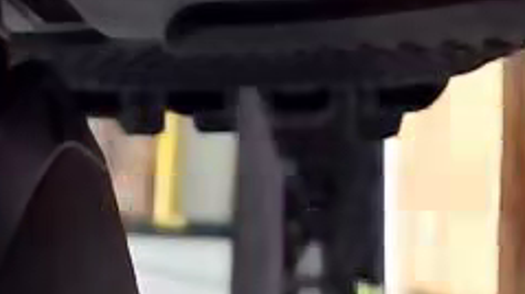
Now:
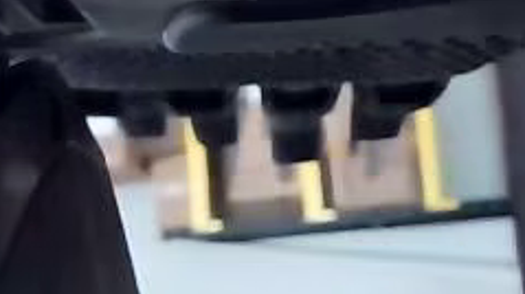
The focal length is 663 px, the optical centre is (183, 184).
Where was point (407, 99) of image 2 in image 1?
on the gripper
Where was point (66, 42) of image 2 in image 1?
on the gripper
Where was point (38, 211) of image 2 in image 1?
on the gripper
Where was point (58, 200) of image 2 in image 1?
on the gripper
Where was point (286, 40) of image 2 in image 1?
on the gripper
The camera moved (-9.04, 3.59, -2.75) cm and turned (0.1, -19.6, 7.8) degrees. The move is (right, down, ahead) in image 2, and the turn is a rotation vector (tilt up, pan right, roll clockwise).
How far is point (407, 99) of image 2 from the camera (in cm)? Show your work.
Same point in image 1: it moves with the camera, so can't triangulate
Depth by eye ≈ 10.3 cm
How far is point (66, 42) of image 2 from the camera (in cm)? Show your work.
Same point in image 1: it moves with the camera, so can't triangulate
Depth by eye ≈ 7.1 cm
